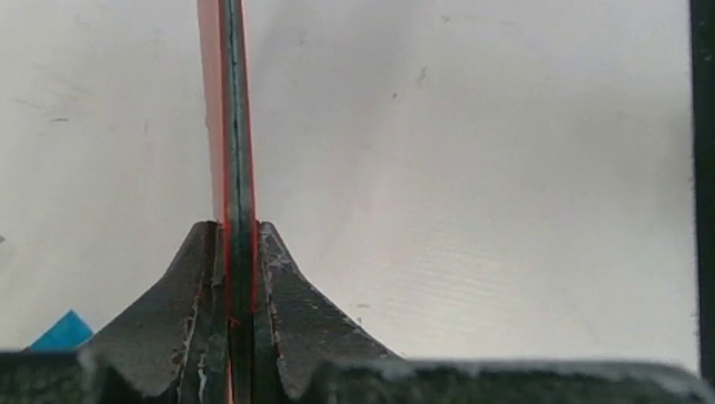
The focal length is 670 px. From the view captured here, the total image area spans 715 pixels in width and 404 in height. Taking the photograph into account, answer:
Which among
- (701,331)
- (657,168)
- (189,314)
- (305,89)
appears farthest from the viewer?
(305,89)

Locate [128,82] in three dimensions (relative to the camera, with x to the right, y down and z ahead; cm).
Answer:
(-17.1, -8.9, 47.7)

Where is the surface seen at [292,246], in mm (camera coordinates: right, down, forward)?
(-40, 27, 406)

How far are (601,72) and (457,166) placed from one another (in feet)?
0.410

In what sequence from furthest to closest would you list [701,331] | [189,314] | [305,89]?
1. [305,89]
2. [701,331]
3. [189,314]

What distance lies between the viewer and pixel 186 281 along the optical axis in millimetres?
102

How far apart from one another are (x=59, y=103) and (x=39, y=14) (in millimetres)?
107

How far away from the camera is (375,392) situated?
1.33 inches

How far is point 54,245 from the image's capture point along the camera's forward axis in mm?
406

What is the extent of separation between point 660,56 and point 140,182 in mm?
359

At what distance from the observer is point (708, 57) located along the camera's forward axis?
0.498 m

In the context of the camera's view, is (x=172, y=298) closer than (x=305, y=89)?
Yes

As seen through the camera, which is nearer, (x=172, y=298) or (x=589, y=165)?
(x=172, y=298)

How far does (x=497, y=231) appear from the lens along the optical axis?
0.411 m

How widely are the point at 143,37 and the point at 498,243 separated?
30.5cm

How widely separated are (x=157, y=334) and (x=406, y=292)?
1.036ft

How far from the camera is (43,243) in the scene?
0.407 m

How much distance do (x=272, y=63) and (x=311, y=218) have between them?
134 millimetres

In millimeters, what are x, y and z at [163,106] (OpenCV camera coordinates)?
(-139, -68, 463)

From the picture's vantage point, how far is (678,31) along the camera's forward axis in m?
0.488

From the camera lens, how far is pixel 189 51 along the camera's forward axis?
490 mm

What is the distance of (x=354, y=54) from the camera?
0.485 meters
